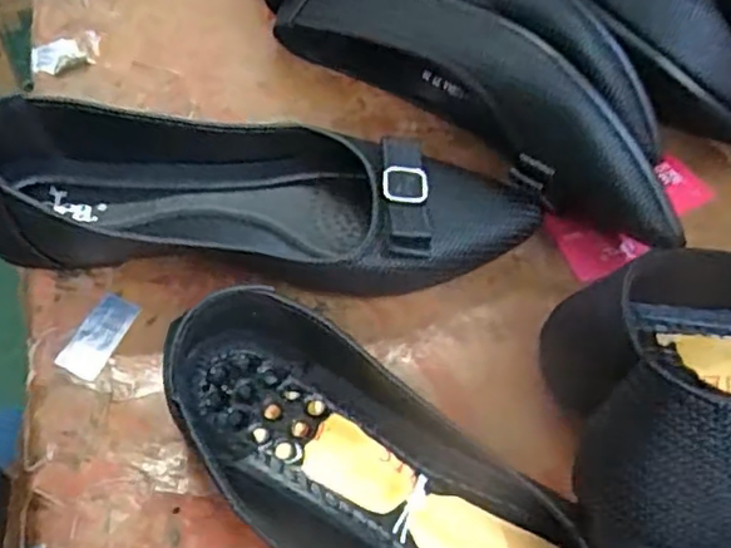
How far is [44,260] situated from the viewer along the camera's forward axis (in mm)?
333

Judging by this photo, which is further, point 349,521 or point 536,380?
point 536,380

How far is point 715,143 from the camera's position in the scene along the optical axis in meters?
0.406

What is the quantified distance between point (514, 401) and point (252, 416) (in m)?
0.114

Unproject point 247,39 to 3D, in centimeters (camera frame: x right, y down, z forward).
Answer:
(-7.5, -14.9, 45.7)

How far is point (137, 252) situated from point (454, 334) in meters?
0.156

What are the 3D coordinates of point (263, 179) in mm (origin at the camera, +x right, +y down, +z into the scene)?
(-52, -49, 372)

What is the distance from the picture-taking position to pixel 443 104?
0.428m

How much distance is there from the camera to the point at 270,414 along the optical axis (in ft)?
1.001

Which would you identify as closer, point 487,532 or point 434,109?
point 487,532

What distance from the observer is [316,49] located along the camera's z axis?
0.420 metres

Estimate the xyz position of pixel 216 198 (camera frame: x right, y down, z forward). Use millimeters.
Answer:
(-75, -38, 364)

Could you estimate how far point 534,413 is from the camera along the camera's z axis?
317 millimetres

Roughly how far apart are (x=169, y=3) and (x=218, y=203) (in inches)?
7.25

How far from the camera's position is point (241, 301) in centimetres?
27.2

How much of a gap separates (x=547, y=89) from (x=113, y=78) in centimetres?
25.1

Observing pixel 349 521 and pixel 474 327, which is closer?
pixel 349 521

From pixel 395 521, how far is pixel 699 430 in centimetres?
12.0

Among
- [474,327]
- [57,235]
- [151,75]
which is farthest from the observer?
[151,75]

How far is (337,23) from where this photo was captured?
0.376 m

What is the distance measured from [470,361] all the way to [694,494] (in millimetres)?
120

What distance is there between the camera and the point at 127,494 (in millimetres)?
291

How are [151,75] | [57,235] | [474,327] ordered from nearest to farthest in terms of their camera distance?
[57,235]
[474,327]
[151,75]
